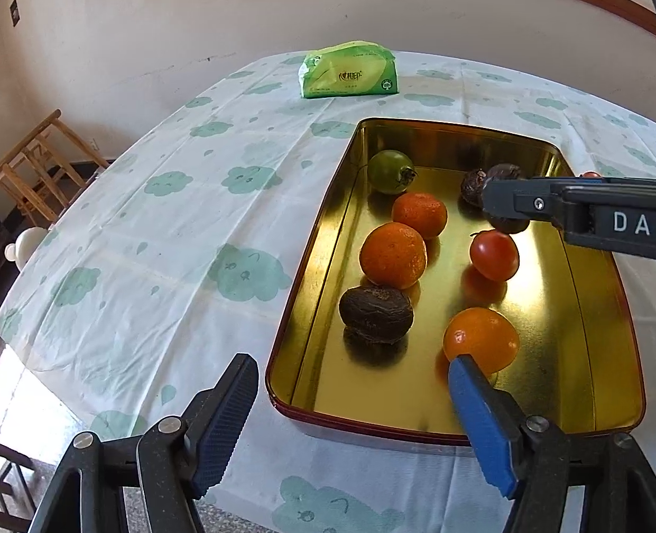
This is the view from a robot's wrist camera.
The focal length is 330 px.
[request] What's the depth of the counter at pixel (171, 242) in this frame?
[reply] ~25.6 centimeters.
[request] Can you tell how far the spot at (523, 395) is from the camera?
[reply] ~14.5 centimeters.
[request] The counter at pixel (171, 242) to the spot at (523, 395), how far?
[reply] ~28.0 centimeters.
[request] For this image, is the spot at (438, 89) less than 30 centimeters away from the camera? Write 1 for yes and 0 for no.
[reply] 0
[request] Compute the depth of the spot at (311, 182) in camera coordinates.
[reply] ~28.3 centimeters.
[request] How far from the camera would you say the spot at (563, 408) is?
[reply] ~13.4 centimeters.
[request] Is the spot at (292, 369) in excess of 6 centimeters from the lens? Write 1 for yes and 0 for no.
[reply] 1
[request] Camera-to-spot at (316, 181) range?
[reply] ~28.3 centimeters.
